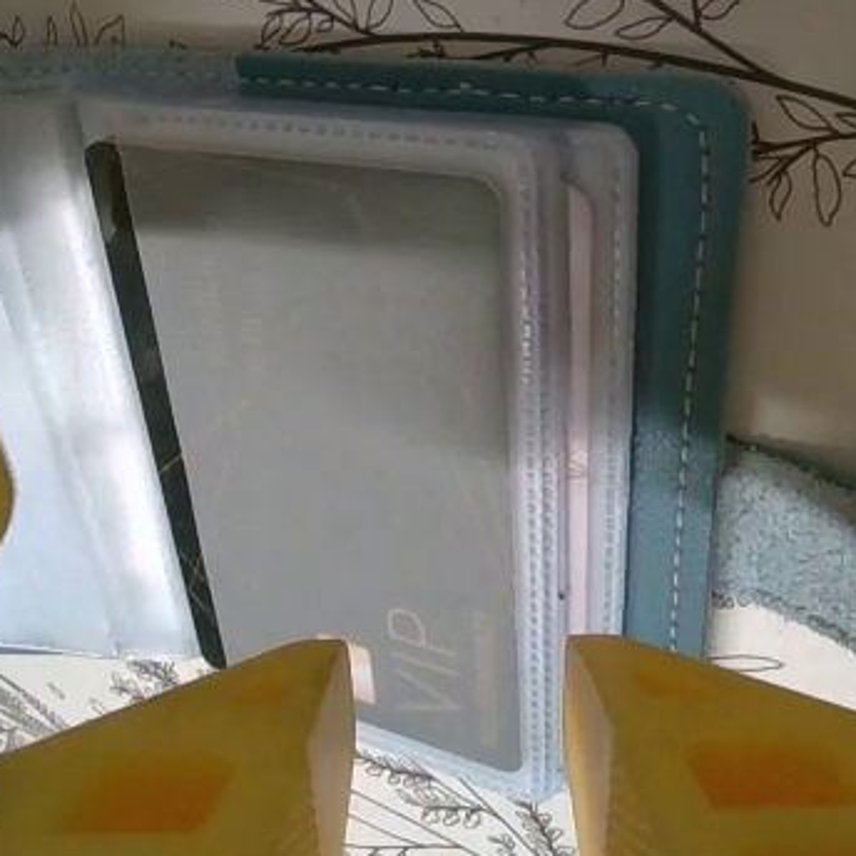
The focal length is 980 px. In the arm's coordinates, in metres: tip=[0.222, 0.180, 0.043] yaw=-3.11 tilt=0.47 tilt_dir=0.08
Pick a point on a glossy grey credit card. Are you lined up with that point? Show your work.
Glossy grey credit card: at (317, 309)
Where the gripper would land: (560, 516)
Gap right in the picture ≈ -0.028 m
Gap up in the picture ≈ 0.024 m
Picture right, in the arm's axes = (cos(yaw), sin(yaw)) = (cos(-3.11), sin(-3.11)) = (-1.000, -0.032)
Picture up, in the arm's axes = (-sin(yaw), cos(yaw)) = (0.032, -1.000)
Move = gap right × picture right + gap up × picture up = -0.028 × (-1.000, -0.032) + 0.024 × (0.032, -1.000) = (0.029, -0.023) m
Target = tip + move = (0.222, 0.180) + (0.029, -0.023) = (0.251, 0.157) m
Distance to move = √(0.029² + (-0.023)²) = 0.037 m
Lined up (within 0.02 m)? 0.037 ≥ 0.02, so no
